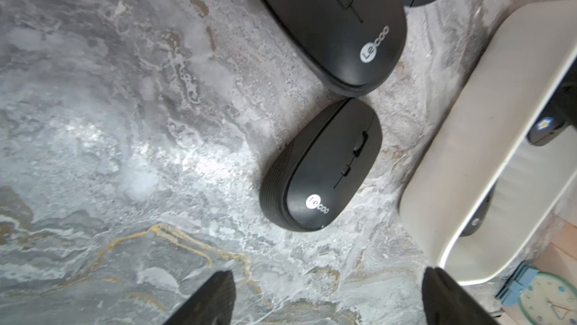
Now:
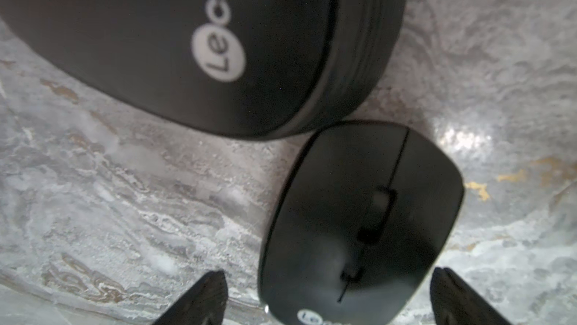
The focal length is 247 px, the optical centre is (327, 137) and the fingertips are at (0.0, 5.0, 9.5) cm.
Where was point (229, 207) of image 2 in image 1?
[254, 135]
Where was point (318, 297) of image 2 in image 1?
[324, 185]
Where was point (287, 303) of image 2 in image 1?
[304, 190]
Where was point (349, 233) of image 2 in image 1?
[350, 150]
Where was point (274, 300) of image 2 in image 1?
[295, 189]
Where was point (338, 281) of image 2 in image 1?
[337, 175]
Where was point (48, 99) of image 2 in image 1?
[179, 0]
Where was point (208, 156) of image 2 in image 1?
[267, 94]
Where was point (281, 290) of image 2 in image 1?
[304, 180]
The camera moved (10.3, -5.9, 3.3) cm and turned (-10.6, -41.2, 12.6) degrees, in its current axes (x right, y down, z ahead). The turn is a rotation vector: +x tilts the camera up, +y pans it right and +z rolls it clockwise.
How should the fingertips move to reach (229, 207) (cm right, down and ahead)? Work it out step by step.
In image 1: (254, 135)
Lens distortion: small
With the camera's turn undone = (254, 135) rotated by (10.6, 41.2, -12.6) degrees = (436, 81)
Disparity in x = 436 − 229 = 207 px
Pixels from centre = 436 − 327 = 109 px
Depth = (focal length × move right − pixels from centre × move ahead) / disparity = (247 × 10.3 − 109 × 3.3) / 207 = (2544.1 − 359.7) / 207 = 2184.4 / 207 = 10.6 cm
Right of the camera ≈ -4.2 cm
Down from the camera ≈ 2.8 cm
From the fingertips = (right, down, depth) − fingertips = (-4.2, 2.8, 10.6) − (0.0, 5.0, 9.5) = (-4.2, -2.2, 1.1) cm
Between the fingers? no
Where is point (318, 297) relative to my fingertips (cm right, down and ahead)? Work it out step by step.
In image 1: (324, 185)
Lens distortion: small
With the camera's turn undone = (324, 185) rotated by (10.6, 41.2, -12.6) degrees = (544, 120)
Disparity in x = 544 − 318 = 226 px
Pixels from centre = 544 − 327 = 217 px
Depth = (focal length × move right − pixels from centre × move ahead) / disparity = (247 × 10.3 − 217 × 3.3) / 226 = (2544.1 − 716.1) / 226 = 1828 / 226 = 8.1 cm
Right of the camera ≈ -0.3 cm
Down from the camera ≈ 4.9 cm
From the fingertips = (right, down, depth) − fingertips = (-0.3, 4.9, 8.1) − (0.0, 5.0, 9.5) = (-0.3, -0.1, -1.4) cm
Between the fingers? yes
